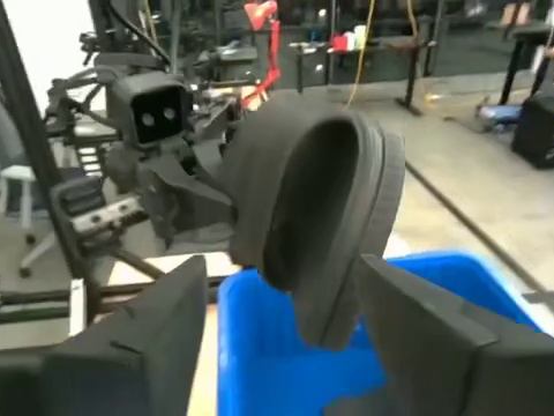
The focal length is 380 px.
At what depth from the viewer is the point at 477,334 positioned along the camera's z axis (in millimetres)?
66

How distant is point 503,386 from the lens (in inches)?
2.29

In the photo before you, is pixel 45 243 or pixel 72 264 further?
pixel 45 243

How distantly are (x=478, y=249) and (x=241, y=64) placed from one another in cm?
214.3

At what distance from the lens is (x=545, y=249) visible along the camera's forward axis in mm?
2401

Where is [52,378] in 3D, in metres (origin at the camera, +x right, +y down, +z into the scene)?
(-0.021, 0.016, 0.033)

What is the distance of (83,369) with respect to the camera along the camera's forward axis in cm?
3.9

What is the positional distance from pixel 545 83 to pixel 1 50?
420.9 centimetres

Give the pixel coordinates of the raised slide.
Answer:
(321, 208)

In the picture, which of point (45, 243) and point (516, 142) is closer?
point (45, 243)

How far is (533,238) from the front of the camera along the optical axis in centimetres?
249.8

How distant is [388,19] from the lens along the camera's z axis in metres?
4.659

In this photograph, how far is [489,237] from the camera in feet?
8.274

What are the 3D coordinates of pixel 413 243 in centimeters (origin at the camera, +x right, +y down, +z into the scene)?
(88.1, 22.7, 248.5)

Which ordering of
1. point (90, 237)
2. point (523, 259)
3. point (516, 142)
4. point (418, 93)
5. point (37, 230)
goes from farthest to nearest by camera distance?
point (418, 93) > point (516, 142) > point (37, 230) > point (523, 259) > point (90, 237)

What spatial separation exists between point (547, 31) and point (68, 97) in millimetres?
4006

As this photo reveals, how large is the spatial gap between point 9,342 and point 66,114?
3.624ft

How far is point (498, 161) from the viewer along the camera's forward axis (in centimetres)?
349.4
